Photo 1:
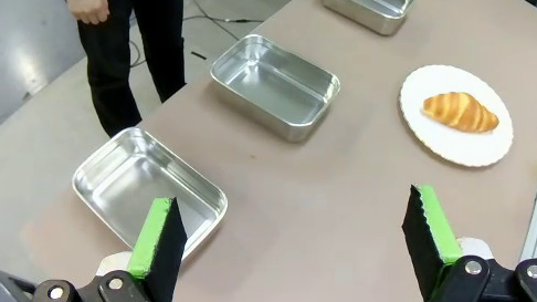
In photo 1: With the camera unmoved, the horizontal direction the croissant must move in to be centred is left.
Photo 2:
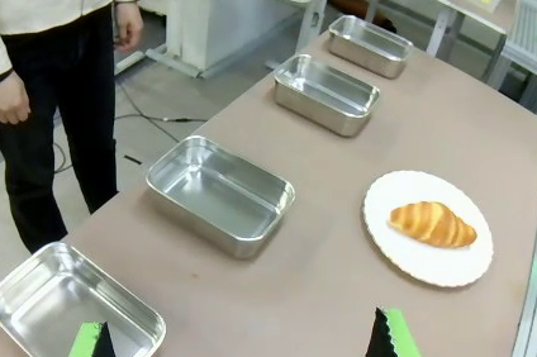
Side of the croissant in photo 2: right.
